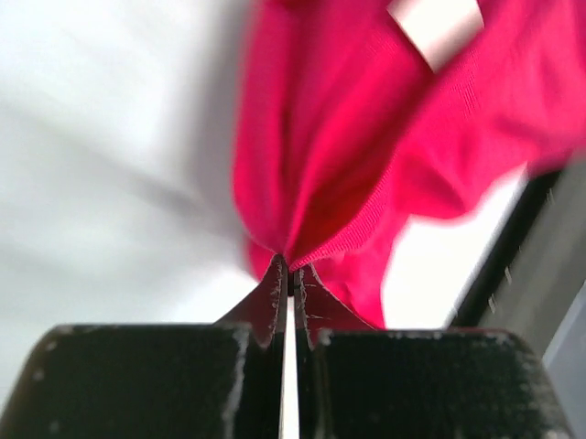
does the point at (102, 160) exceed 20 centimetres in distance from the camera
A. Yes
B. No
B.
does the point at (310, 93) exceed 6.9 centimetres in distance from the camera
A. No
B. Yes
B.
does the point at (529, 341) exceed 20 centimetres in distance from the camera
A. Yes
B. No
A.
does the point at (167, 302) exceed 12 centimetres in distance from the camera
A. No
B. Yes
B.
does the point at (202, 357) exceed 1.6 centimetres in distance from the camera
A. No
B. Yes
B.
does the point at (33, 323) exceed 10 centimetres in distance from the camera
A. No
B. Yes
B.
